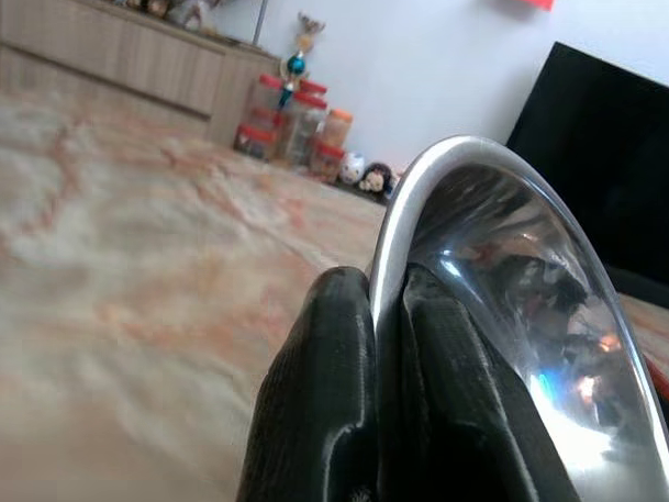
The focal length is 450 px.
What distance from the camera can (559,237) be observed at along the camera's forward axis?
17.8 cm

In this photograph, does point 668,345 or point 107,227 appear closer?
point 107,227

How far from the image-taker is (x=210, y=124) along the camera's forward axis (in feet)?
3.756

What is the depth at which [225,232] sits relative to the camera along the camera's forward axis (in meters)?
0.485

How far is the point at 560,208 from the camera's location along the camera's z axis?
0.172 meters

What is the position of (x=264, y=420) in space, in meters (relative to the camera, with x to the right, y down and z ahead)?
(-0.010, 0.024, 0.063)

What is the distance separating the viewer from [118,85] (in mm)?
1120

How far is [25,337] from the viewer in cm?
25.3

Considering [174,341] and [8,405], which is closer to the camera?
[8,405]

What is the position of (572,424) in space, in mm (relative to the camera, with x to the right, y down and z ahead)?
(98, 71, 180)

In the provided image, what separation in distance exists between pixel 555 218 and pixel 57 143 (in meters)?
0.553

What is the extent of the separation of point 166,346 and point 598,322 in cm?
24.6

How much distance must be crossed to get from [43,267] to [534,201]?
31.8cm

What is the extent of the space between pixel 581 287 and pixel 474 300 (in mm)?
53

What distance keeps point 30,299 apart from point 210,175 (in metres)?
0.382

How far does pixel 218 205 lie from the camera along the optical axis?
0.545 meters

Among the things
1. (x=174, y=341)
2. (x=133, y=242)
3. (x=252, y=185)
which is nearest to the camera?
(x=174, y=341)

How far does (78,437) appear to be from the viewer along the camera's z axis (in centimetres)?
21.1

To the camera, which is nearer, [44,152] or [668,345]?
[44,152]

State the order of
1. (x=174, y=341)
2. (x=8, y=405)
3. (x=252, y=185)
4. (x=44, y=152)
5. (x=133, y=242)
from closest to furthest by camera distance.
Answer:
(x=8, y=405)
(x=174, y=341)
(x=133, y=242)
(x=44, y=152)
(x=252, y=185)

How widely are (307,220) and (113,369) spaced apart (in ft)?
1.313

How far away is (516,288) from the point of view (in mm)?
180

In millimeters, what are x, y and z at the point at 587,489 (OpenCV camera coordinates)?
(97, 92, 169)
